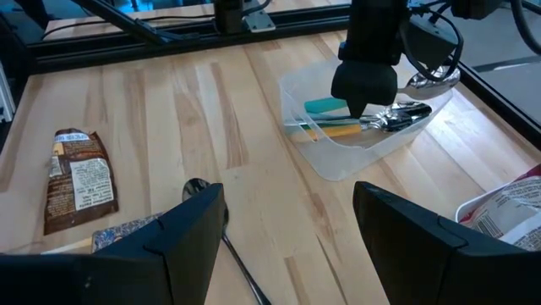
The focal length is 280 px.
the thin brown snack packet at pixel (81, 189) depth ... 32.3cm
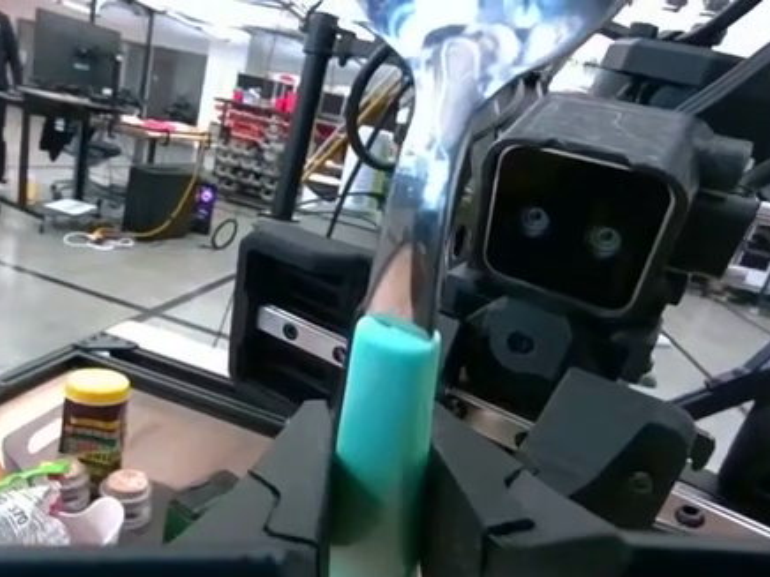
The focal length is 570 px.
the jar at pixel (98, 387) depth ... 45.3cm
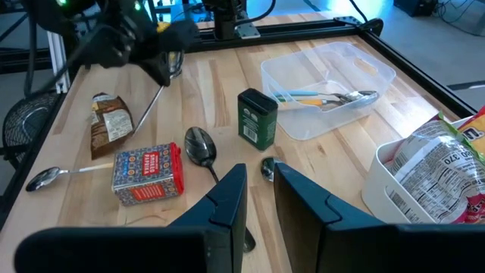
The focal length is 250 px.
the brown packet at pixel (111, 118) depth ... 41.9cm
